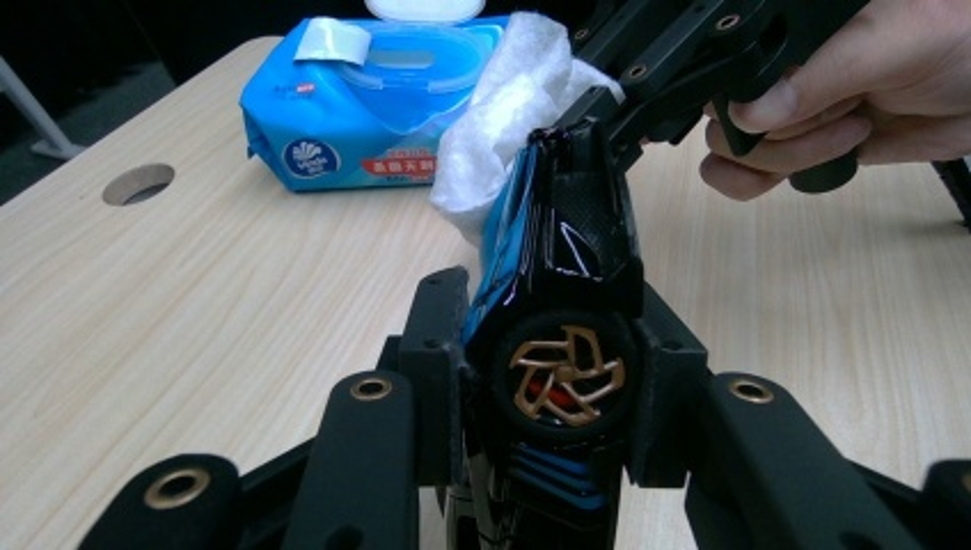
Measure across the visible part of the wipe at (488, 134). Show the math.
Physical size ≈ 5.1 cm
Endpoints: (430, 192), (571, 53)
Size in the image = √((571 - 430)² + (192 - 53)²) = 198 px
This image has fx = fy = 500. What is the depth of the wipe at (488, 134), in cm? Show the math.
Distance from the camera = focal length · physical size / size in the image = 500 · 5.1 / 198 = 12.9 cm
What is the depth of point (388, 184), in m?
0.32
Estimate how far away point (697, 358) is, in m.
0.07
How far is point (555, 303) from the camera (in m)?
0.08
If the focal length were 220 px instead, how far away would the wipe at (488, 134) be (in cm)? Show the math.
Distance from the camera = focal length · physical size / size in the image = 220 · 5.1 / 198 = 5.7 cm
